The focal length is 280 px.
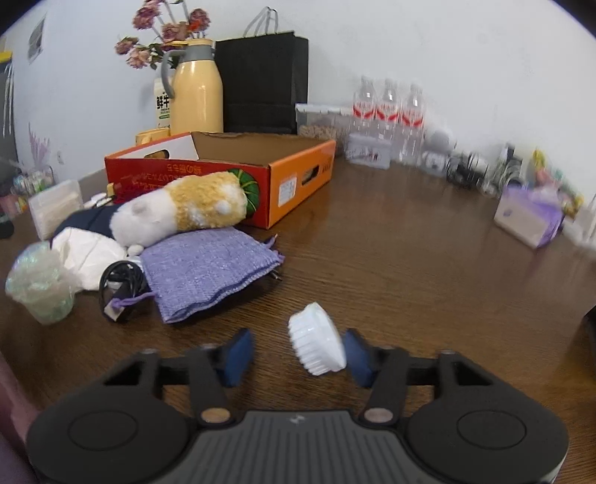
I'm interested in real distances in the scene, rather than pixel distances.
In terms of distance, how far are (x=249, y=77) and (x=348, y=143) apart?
31.7cm

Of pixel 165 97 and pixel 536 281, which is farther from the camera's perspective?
pixel 165 97

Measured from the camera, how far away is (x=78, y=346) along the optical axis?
0.150m

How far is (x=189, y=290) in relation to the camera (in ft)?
0.573

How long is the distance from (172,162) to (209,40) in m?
0.463

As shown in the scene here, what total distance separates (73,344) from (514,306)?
384 mm

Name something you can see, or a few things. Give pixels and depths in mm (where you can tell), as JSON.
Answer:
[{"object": "white ribbed cap", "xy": [317, 339], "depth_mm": 129}, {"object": "tissue box", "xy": [529, 219], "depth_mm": 319}, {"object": "black cable", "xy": [124, 288]}, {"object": "white-and-yellow plush toy", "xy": [186, 212], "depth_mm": 241}, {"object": "plastic cup", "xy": [41, 287]}, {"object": "purple knit pouch", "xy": [208, 271], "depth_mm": 189}]

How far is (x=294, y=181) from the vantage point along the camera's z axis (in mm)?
317

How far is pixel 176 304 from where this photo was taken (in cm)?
16.5

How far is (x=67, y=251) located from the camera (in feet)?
0.671

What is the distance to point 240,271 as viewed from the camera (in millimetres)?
185

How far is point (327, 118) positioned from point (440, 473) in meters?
0.655

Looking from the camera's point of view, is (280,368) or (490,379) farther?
(280,368)

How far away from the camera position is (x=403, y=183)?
0.502 meters

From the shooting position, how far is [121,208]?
0.217 meters

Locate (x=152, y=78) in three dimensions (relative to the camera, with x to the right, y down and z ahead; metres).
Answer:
(-0.551, -0.721, 0.754)

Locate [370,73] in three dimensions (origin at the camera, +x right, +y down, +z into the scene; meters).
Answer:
(0.188, -0.513, 0.577)

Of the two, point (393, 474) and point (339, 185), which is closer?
point (393, 474)
